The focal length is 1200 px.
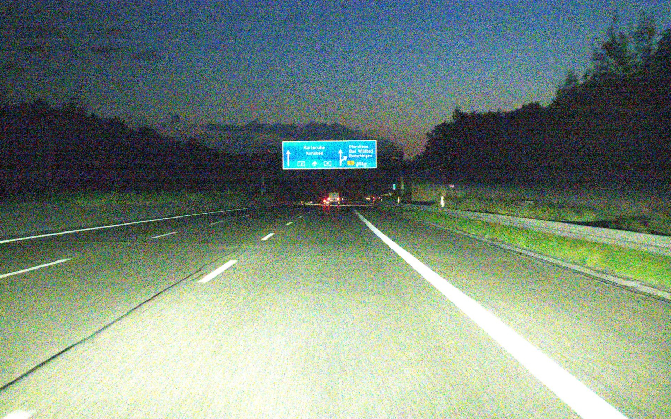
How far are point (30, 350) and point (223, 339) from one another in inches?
77.3

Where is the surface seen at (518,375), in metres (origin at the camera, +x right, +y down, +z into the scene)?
(1.56, 1.42, 10.09)

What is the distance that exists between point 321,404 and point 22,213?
107 feet

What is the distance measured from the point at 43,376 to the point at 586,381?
4.38 m

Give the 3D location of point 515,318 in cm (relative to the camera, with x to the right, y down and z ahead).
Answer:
(220, 137, 1446)

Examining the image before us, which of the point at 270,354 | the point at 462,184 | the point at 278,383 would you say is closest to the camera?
the point at 278,383

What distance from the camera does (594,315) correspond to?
49.4 feet

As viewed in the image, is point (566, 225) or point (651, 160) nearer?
point (566, 225)

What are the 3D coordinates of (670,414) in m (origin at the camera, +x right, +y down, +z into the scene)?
(2.34, 1.45, 8.30)

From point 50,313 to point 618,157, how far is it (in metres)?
23.8

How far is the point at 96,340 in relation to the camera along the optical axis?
1174 centimetres

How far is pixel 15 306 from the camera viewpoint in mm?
15146

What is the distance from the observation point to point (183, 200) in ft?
256

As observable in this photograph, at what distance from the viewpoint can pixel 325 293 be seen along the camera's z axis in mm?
17798

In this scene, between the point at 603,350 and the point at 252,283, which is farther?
the point at 252,283

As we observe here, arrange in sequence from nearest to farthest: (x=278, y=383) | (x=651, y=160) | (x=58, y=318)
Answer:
(x=278, y=383), (x=58, y=318), (x=651, y=160)

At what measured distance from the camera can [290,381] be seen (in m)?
9.53

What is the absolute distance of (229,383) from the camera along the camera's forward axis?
9449 mm

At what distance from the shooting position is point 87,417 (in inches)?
314

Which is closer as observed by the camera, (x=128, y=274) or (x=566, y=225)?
(x=128, y=274)

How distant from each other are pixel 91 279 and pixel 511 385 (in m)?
11.8

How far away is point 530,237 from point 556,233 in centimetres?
169

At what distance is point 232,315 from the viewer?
47.7 feet
